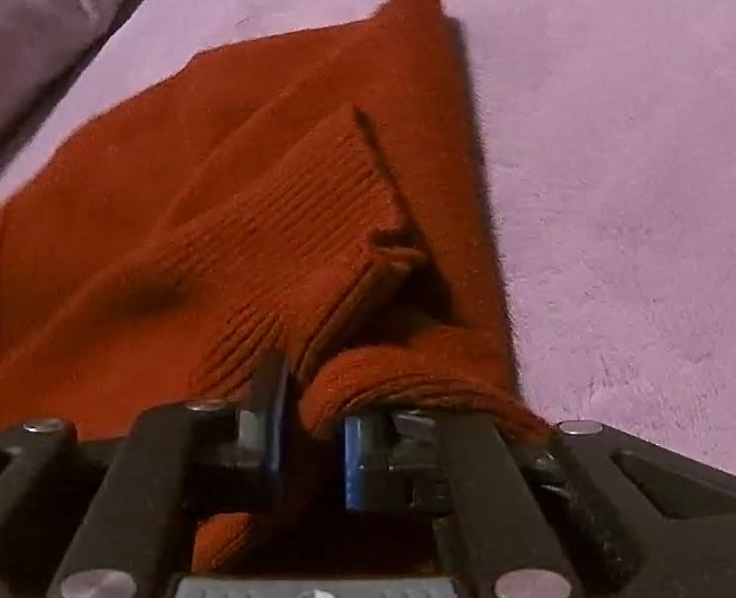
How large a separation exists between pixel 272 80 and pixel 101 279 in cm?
8.1

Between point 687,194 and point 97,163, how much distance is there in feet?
0.66

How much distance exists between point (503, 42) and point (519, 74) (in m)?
0.01

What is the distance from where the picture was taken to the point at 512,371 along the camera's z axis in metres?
0.14

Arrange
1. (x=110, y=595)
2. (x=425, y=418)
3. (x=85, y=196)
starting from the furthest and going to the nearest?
(x=85, y=196) > (x=425, y=418) > (x=110, y=595)

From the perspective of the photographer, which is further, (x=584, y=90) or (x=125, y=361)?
(x=125, y=361)

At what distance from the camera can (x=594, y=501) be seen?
2.97 inches

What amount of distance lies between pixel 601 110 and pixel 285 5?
0.527 feet

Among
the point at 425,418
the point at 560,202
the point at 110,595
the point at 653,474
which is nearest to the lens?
the point at 110,595

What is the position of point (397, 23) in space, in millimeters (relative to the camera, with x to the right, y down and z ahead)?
(8, -74, 188)

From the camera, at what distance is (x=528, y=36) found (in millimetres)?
183

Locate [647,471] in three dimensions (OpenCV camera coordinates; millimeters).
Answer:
(33, 21, 81)

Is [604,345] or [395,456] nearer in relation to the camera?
[395,456]

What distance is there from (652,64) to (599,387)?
76 mm

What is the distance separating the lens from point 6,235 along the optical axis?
0.25 metres

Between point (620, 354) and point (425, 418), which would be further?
point (620, 354)

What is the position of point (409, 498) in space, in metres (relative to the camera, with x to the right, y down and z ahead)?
(0.006, 0.027, 0.097)

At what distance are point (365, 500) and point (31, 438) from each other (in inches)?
1.74

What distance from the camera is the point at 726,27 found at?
0.466ft

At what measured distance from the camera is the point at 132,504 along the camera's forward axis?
0.07 metres

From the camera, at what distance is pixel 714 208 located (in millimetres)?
127

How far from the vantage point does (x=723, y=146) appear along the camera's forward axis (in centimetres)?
13.1

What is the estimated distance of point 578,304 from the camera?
5.45 inches
